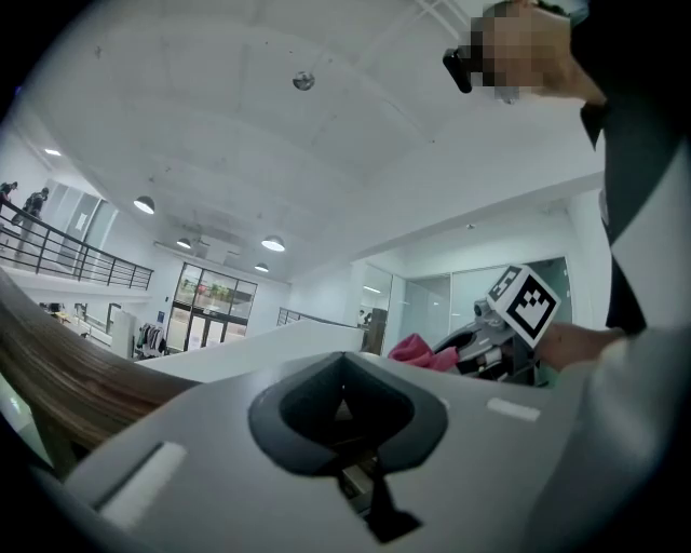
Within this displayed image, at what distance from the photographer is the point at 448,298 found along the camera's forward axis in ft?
9.185

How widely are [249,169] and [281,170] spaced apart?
2.209ft

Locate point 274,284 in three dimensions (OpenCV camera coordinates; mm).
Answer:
(-2820, 365, 6511)

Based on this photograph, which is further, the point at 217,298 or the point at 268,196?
the point at 217,298

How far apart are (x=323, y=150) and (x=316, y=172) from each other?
46.3 cm

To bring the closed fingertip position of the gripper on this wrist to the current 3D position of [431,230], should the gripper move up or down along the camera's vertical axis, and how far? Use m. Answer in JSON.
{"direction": "up", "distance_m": 0.526}

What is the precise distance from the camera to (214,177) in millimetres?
2749

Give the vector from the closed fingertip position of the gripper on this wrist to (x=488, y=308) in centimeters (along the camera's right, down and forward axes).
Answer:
(20.5, -0.6, 7.7)

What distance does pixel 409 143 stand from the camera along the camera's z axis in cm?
186.2

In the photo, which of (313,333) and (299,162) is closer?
(313,333)

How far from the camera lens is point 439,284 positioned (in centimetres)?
302.5

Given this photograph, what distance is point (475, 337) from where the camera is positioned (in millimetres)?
184

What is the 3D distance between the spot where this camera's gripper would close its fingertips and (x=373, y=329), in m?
1.839

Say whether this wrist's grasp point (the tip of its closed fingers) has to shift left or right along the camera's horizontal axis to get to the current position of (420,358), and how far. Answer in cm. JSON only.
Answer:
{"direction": "right", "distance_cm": 9.4}

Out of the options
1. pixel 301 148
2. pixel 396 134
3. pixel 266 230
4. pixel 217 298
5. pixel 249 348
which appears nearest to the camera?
pixel 249 348

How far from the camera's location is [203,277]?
206.38 inches

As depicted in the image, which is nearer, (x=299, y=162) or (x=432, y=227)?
(x=432, y=227)

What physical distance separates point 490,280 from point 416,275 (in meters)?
1.566

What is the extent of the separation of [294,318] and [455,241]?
181.33 inches

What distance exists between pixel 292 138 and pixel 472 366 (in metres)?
3.109

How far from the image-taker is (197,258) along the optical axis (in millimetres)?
4690

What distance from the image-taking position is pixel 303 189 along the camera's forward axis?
3065mm

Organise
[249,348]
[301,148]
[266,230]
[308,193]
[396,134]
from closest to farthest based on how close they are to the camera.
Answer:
1. [249,348]
2. [396,134]
3. [301,148]
4. [308,193]
5. [266,230]

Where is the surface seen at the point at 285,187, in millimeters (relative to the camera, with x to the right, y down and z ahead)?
(-1178, -1850, 3046)

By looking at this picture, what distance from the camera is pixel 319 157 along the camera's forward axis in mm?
2354

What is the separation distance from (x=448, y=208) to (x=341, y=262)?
2106mm

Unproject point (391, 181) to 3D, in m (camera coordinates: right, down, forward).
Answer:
(0.732, -1.399, 2.165)
